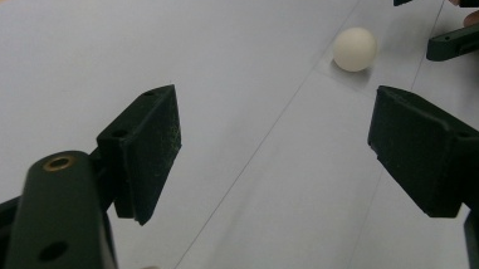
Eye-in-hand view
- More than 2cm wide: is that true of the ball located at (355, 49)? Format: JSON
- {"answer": true}
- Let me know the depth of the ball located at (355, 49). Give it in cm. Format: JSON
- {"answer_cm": 24.1}
